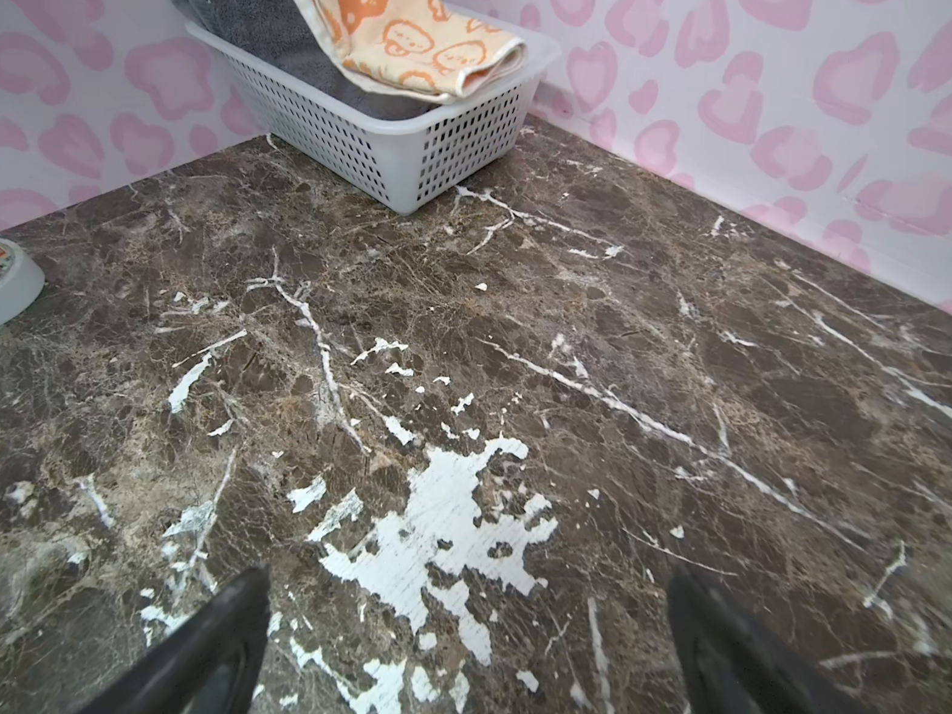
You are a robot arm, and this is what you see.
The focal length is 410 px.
Prompt: Would moving the gripper to the right take it away from the white basket at x=404, y=160?
a: Yes
b: No
Response: a: Yes

Prompt: Picture-wise, is the white basket at x=404, y=160 up or down from the orange towel at x=404, y=46?
a: down
b: up
Response: a: down

Prompt: Which way must the orange towel at x=404, y=46 move, left or right in the image, to line up with the gripper?
a: left
b: right
Response: b: right

